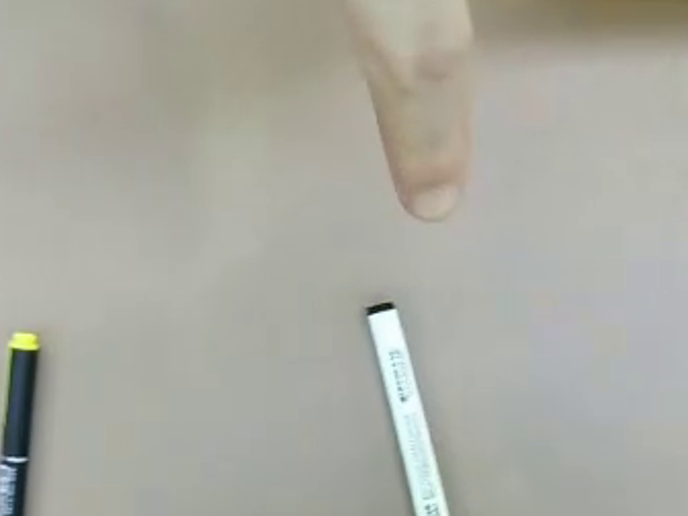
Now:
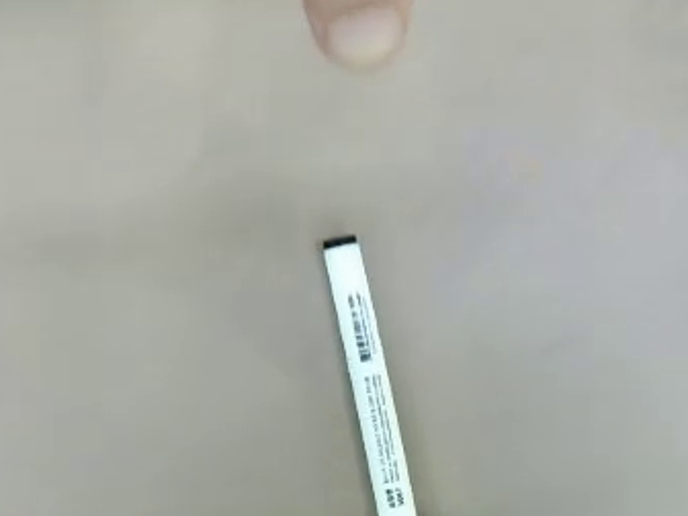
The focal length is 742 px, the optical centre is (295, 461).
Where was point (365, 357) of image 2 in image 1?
[404, 399]
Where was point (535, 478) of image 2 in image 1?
[548, 493]
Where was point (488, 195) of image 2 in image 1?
[495, 265]
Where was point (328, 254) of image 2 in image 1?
[372, 319]
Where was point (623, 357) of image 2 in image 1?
[614, 389]
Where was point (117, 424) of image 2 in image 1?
[205, 461]
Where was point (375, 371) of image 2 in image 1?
[413, 410]
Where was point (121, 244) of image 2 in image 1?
[206, 315]
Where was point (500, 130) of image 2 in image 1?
[502, 211]
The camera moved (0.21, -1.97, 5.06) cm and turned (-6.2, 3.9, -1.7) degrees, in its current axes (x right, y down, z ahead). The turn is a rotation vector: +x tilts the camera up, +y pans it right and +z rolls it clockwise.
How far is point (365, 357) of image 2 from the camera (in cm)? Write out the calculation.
Match in image 1: (404, 399)
Lens distortion: small
Corrected for the turn = (404, 399) rotated by (6.2, -3.9, 1.7) degrees = (357, 320)
Disparity in y = 320 − 357 = -37 px
Pixels from centre = 320 − 461 = -141 px
Depth = (focal length × move down − pixels from centre × move ahead) ÷ disparity = (742 × (-1.97) − (-141) × 5.06) ÷ (-37) = (-1461.74 − (-713.46)) ÷ (-37) = -748.28 ÷ (-37) = 20.2 cm
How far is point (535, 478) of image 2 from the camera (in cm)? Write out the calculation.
Match in image 1: (548, 493)
Lens distortion: too large to triangulate
Depth by eye ≈ 21.7 cm
